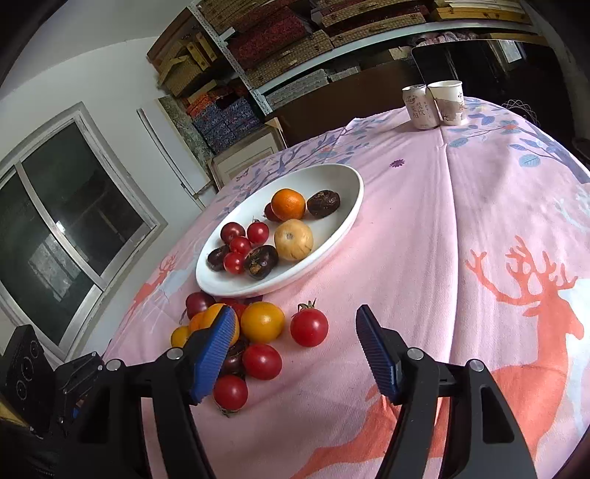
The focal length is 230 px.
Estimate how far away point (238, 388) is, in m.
0.147
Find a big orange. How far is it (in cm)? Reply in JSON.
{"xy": [287, 203], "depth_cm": 28.7}
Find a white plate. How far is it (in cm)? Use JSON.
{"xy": [341, 178], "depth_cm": 30.0}
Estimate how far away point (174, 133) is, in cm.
131.8
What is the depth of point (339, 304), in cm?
18.6
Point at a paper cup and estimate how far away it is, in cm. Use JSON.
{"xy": [419, 100], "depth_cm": 31.3}
